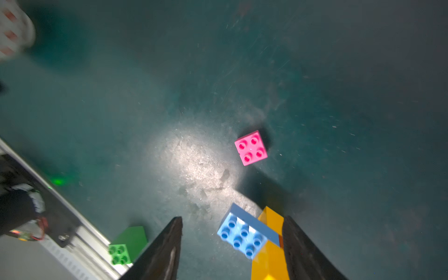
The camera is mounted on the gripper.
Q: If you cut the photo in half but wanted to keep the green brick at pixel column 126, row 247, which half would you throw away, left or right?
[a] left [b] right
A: b
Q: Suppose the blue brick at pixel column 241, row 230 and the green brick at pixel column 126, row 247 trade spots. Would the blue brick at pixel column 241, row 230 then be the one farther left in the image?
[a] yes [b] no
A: a
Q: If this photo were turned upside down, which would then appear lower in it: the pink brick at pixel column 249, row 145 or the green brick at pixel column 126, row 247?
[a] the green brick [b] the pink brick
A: b
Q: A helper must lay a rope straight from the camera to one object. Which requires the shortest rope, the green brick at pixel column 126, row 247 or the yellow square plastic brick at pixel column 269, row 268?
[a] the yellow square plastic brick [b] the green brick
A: a
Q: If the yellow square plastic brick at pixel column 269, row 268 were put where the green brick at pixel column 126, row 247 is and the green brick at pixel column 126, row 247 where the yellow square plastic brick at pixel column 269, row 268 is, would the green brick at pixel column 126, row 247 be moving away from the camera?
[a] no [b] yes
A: a
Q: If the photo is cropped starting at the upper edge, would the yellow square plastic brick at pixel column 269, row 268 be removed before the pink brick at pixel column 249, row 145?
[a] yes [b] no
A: b
